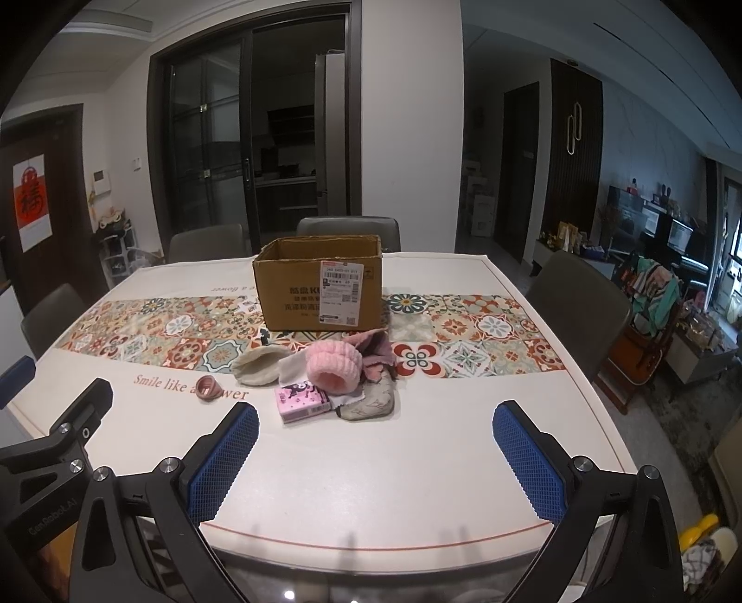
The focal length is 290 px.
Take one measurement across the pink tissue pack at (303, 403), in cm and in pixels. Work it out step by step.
Physical size ≈ 5.0 cm
Opposite edges: (298, 383), (308, 418)
Size in the image = √((308 − 298)² + (418 − 383)²) = 36 px
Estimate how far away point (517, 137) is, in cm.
250.0
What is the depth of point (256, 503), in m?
0.259
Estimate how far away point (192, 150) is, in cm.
141.6
